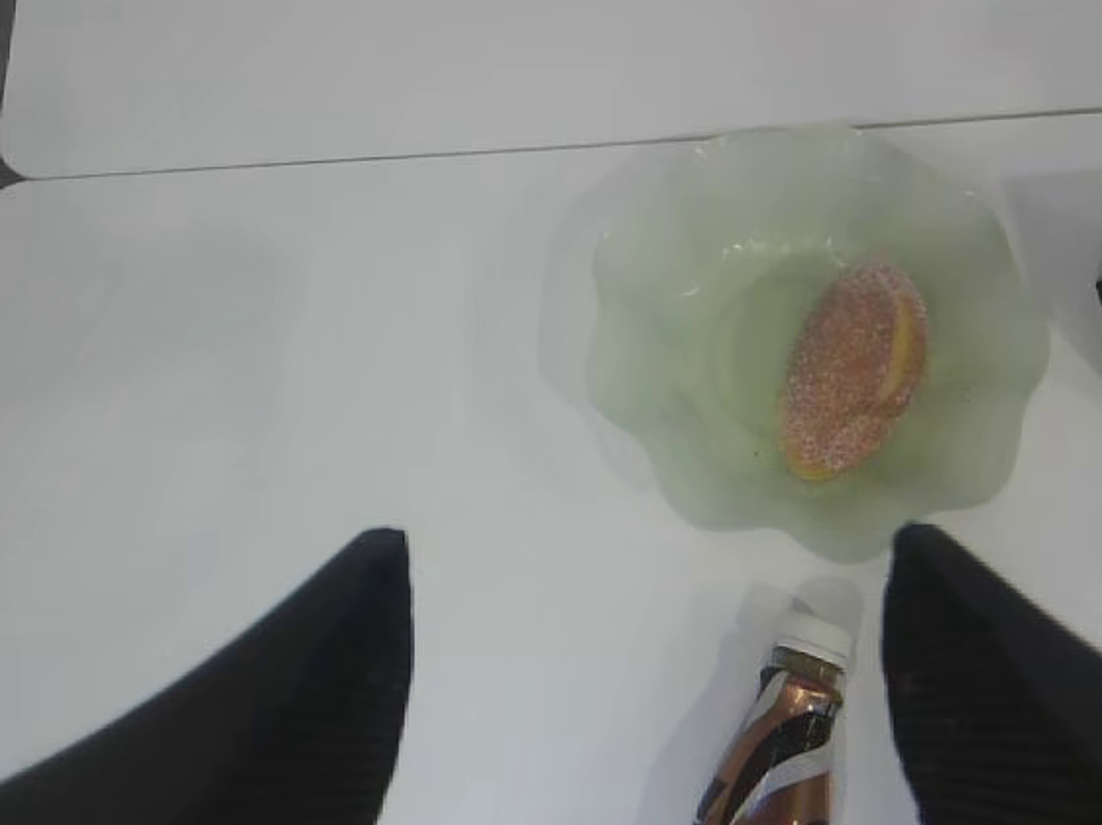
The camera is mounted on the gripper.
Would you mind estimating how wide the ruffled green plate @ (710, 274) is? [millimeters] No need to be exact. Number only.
211
